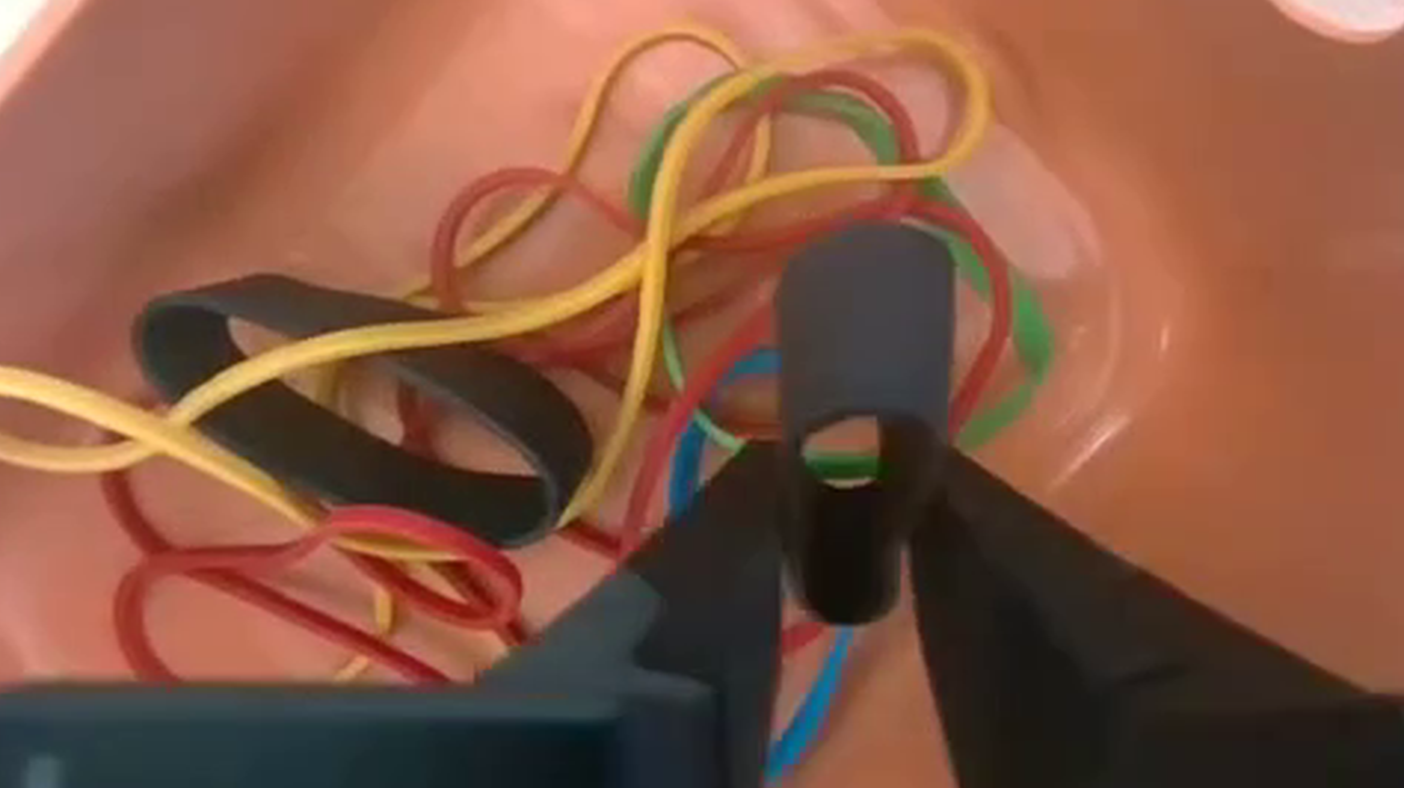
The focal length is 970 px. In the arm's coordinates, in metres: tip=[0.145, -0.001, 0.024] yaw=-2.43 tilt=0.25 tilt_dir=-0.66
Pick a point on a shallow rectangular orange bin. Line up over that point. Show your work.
Shallow rectangular orange bin: at (1346, 232)
Where the gripper would land: (850, 482)
Offset right in the image ≈ 0.050 m
Offset up in the image ≈ 0.029 m
Image right, in the arm's axes = (cos(yaw), sin(yaw)) = (cos(-2.43), sin(-2.43)) = (-0.757, -0.653)
Image up, in the arm's axes = (-sin(yaw), cos(yaw)) = (0.653, -0.757)
Move = offset right × image right + offset up × image up = 0.050 × (-0.757, -0.653) + 0.029 × (0.653, -0.757) = (-0.019, -0.055) m
Target = tip + move = (0.145, -0.001) + (-0.019, -0.055) = (0.126, -0.056) m
Length of the move = √((-0.019)² + (-0.055)²) = 0.058 m
Already lined up (within 0.02 m)? 0.058 ≥ 0.02, so no
